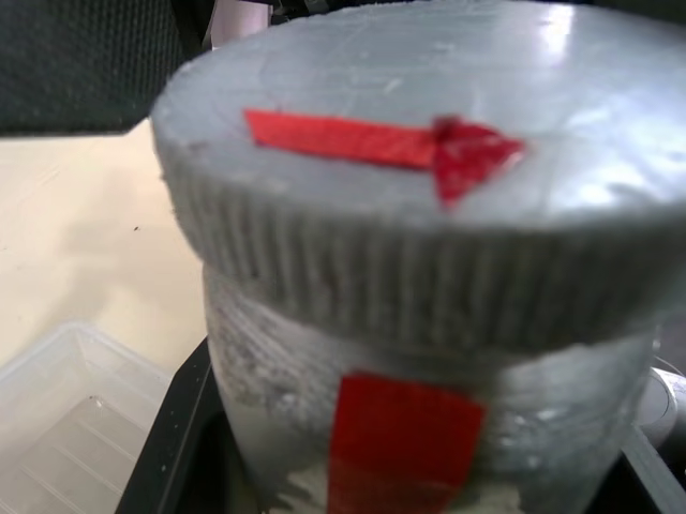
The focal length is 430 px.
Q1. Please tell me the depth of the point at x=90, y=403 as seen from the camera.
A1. 22 cm

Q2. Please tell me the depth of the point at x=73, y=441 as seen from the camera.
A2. 20 cm

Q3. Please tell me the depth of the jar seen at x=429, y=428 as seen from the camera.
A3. 5 cm

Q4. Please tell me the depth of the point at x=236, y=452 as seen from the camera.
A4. 7 cm

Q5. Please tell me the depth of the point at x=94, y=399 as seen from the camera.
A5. 22 cm

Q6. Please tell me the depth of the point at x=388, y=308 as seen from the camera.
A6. 5 cm

